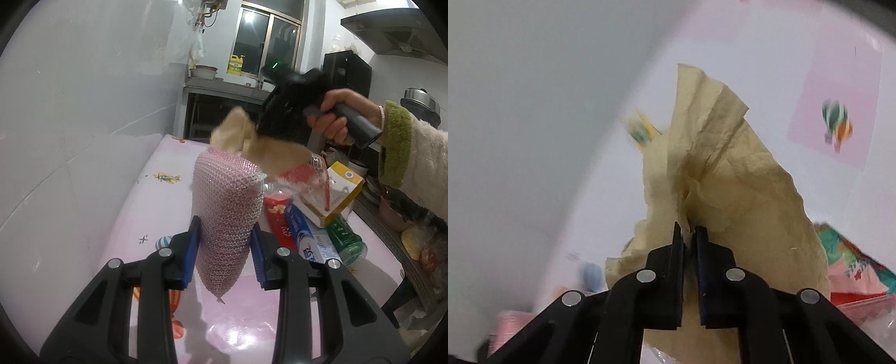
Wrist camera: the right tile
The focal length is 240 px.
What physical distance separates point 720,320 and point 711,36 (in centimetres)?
37.1

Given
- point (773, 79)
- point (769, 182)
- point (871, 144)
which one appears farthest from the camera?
point (773, 79)

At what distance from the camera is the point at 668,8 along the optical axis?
34.2 cm

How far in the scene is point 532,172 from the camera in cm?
30.0

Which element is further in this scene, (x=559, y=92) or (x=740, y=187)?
(x=559, y=92)

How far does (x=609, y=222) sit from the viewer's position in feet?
1.026

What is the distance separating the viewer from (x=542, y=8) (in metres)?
0.198

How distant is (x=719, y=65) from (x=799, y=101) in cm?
12.2

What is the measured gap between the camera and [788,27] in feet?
0.888

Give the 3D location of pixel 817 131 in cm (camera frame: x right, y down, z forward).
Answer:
(16.4, -5.6, 23.2)

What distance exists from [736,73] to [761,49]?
0.056 m

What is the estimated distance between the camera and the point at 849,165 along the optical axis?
20.9cm

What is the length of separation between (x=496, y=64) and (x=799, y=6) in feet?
1.435

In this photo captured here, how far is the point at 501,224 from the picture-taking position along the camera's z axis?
0.286m

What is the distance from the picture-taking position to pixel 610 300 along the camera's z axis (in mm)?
66

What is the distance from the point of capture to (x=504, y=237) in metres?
0.295

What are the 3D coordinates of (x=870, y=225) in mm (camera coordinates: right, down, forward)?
(206, 49, 186)

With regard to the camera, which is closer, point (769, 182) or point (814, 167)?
point (769, 182)

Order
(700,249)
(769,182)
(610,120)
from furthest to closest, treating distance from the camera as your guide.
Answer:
1. (610,120)
2. (769,182)
3. (700,249)

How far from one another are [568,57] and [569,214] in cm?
22.8

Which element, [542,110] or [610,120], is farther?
[610,120]

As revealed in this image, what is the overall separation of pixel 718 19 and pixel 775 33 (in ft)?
0.329

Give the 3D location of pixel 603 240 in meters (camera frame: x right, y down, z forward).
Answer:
(-0.094, 0.080, 0.310)
